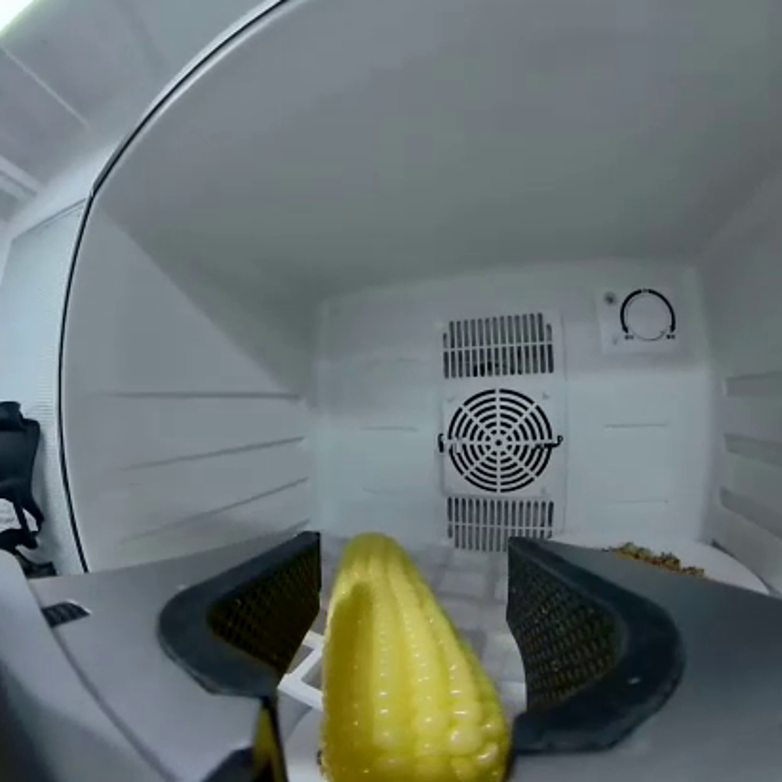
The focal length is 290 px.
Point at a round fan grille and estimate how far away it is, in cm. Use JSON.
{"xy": [499, 438], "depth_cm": 21.1}
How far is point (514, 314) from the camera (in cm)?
21.5
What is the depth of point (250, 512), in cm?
20.0
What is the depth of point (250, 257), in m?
0.17
